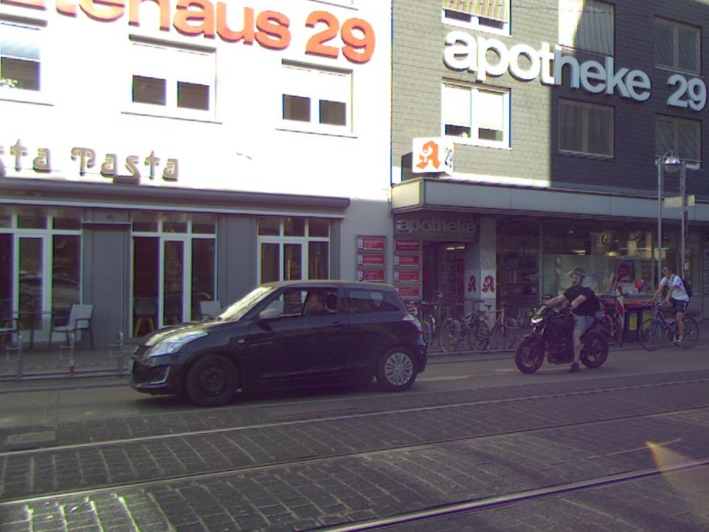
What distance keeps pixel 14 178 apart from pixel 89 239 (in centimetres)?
174

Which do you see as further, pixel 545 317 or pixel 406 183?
pixel 406 183

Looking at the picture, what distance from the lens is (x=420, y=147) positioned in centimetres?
1730

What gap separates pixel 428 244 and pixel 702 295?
9.68 metres

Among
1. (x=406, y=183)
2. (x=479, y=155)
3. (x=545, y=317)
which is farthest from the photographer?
(x=479, y=155)

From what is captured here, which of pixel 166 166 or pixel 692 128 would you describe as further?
pixel 692 128

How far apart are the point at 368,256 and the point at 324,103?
563cm

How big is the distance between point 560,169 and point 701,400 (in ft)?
44.3

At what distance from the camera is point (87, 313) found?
15.3m

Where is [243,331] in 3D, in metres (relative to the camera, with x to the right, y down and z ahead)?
(-1.31, 0.76, 8.76)

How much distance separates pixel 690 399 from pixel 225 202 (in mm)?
11410

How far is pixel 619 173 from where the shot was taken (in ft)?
69.1

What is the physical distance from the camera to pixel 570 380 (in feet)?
29.5

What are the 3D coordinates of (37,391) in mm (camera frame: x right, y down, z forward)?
(-4082, 1568, 9882)

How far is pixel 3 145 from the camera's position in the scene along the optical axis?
48.5 ft

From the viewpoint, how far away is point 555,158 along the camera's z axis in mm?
20040

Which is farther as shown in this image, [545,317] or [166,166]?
[166,166]

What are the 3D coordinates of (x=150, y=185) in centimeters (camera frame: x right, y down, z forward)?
(-423, -164, 1565)

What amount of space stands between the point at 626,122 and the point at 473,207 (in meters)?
6.69

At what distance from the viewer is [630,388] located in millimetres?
8202

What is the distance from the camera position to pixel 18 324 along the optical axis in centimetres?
1502

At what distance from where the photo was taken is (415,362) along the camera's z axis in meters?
9.74

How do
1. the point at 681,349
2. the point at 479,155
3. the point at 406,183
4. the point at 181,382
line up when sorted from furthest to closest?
the point at 479,155, the point at 406,183, the point at 681,349, the point at 181,382
